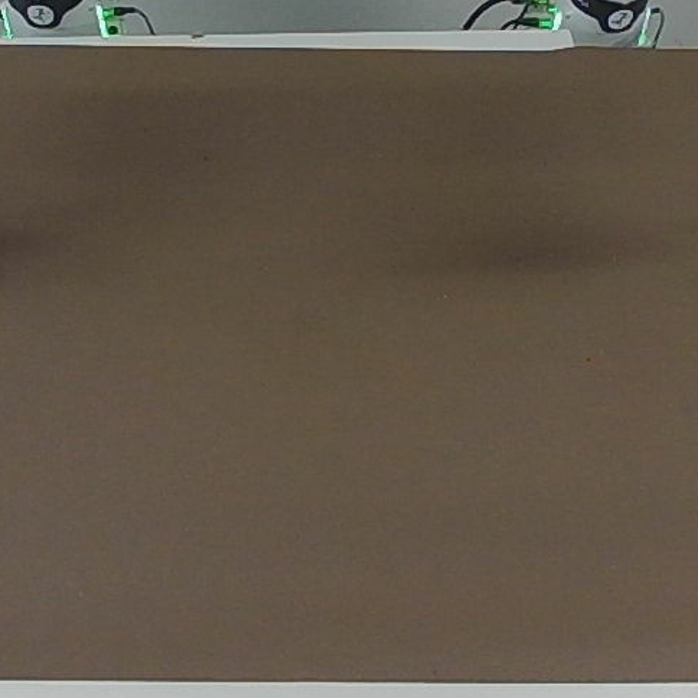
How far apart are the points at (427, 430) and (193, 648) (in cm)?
30.6
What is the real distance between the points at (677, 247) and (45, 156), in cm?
78.2
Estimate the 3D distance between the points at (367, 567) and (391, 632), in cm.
6.1
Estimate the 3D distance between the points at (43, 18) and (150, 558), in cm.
79.6
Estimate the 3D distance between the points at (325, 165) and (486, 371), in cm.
33.3
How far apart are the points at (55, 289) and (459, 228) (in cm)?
47.9
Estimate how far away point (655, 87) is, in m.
1.205
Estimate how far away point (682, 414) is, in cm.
93.1
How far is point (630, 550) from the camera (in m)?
0.853
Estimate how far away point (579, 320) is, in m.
0.998
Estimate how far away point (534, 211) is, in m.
1.086
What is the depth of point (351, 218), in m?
1.076
